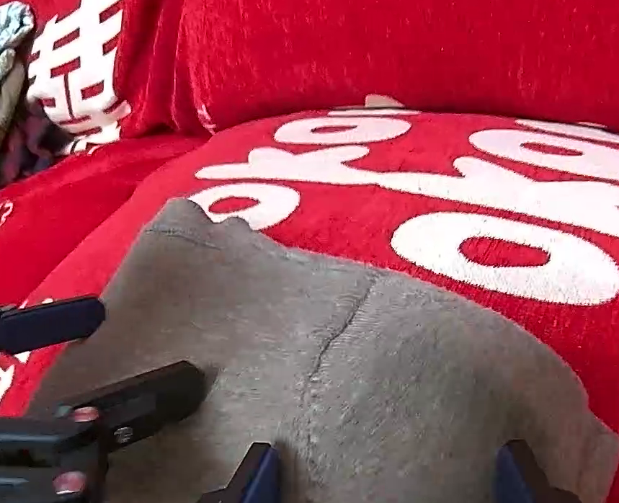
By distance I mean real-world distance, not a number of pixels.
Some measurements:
Prompt: Determine the distance from the spot at pixel column 235, row 76 to the spot at pixel column 94, row 469. Reply in plain English.
Response: A string stretched from the spot at pixel column 235, row 76 to the spot at pixel column 94, row 469 would measure 45.3 cm.

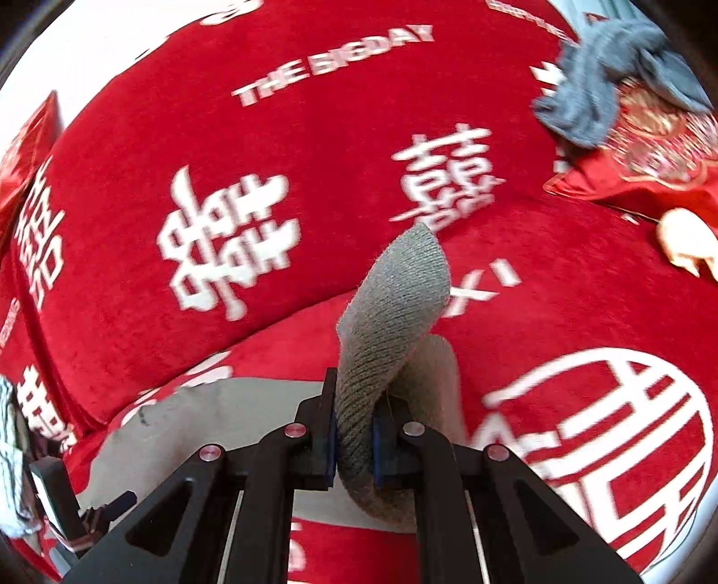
Prompt: Determine the distance from the spot at pixel column 346, row 303 to the spot at pixel column 472, row 146. Reply in plain English.
Response: A string stretched from the spot at pixel column 346, row 303 to the spot at pixel column 472, row 146 would measure 29.4 cm.

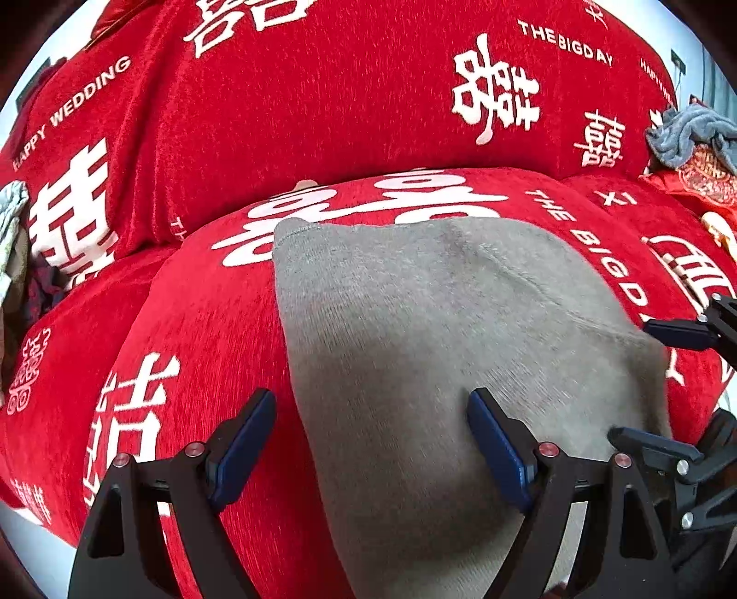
Prompt: Determine the distance from the spot at pixel column 328, row 219 to the spot at pixel column 573, row 378. Reply in plain English.
Response: A string stretched from the spot at pixel column 328, row 219 to the spot at pixel column 573, row 378 would measure 30.2 cm.

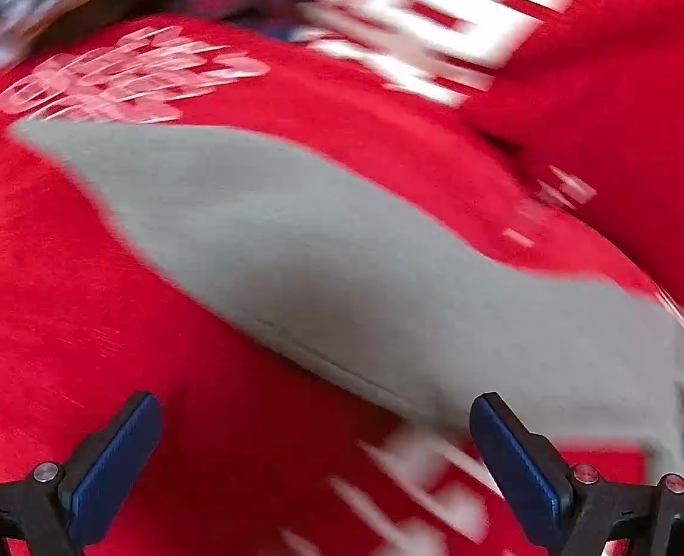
Prompt: Determine the distance from the spot at pixel column 376, row 176 to the spot at pixel column 284, row 357. Reply in plain English.
Response: A string stretched from the spot at pixel column 376, row 176 to the spot at pixel column 284, row 357 would measure 13.0 cm.

